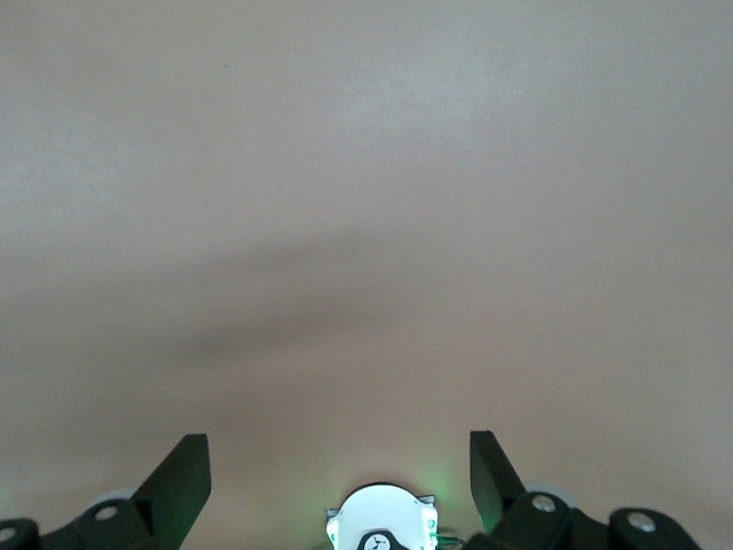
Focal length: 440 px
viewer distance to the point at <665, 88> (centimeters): 57.4
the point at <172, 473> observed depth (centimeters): 12.2
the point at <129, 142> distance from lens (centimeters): 59.9
